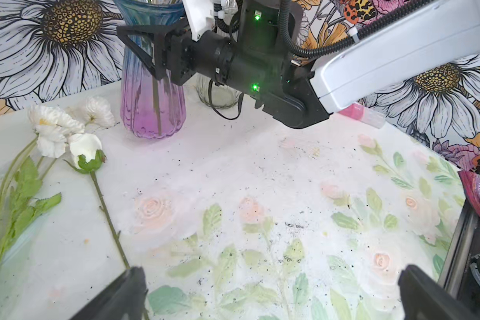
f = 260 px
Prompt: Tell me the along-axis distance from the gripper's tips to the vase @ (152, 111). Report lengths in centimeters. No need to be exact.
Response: 34 cm

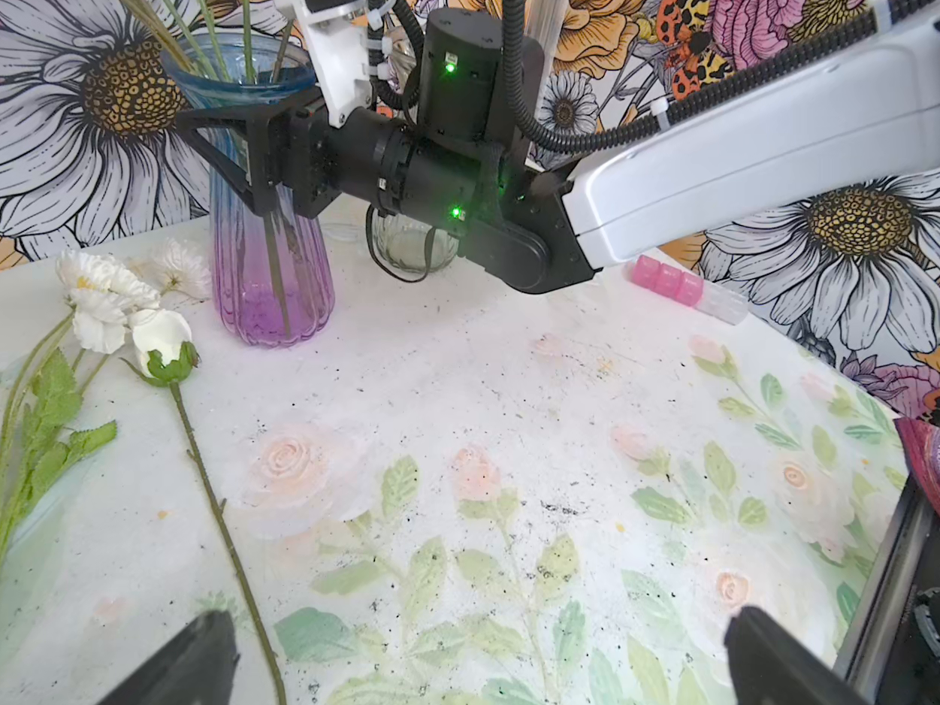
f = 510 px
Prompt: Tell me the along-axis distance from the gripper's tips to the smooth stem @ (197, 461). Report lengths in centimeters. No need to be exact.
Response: 25 cm

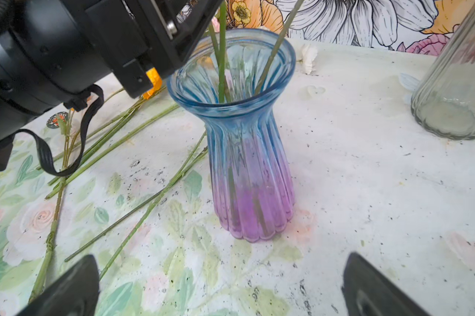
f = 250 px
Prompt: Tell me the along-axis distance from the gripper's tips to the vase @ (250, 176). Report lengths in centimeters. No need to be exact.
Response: 13 cm

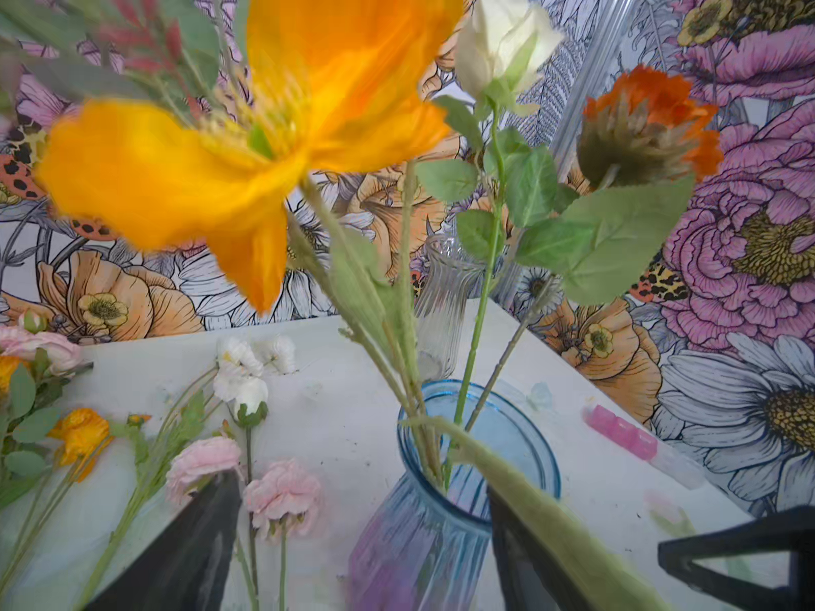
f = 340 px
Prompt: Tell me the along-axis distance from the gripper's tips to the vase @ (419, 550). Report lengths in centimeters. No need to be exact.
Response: 7 cm

